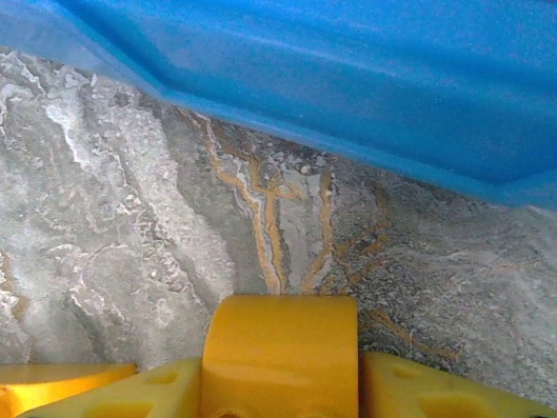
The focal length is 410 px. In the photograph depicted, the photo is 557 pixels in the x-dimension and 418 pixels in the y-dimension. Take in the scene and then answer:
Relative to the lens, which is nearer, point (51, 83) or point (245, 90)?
point (245, 90)

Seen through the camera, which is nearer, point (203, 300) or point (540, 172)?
point (540, 172)

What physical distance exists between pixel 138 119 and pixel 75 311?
0.055 m

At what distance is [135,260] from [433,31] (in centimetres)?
9.1

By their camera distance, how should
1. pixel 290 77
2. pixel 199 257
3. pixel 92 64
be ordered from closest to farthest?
1. pixel 290 77
2. pixel 92 64
3. pixel 199 257

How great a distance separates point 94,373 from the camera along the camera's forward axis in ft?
0.315

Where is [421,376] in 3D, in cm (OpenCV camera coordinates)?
(2.7, 3.2, 7.7)

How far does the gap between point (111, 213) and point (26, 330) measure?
0.132 feet

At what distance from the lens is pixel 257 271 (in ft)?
0.336

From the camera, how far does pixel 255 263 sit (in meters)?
0.103

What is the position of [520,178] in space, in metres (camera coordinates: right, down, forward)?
(0.038, -0.005, 0.063)

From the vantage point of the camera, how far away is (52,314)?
0.366 feet

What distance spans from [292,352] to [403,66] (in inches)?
2.25

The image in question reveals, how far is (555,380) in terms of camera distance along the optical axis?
8.7cm

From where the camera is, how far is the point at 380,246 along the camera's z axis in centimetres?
9.8

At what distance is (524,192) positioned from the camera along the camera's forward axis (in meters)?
0.063

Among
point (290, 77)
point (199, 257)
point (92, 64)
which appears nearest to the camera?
point (290, 77)

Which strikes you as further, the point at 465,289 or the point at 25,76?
the point at 25,76

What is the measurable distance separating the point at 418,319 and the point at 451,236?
0.82 inches

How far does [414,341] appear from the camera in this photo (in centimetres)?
9.4

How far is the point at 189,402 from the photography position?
7.3cm

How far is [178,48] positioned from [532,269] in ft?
0.283

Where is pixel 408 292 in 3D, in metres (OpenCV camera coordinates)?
(0.030, 0.019, 0.095)
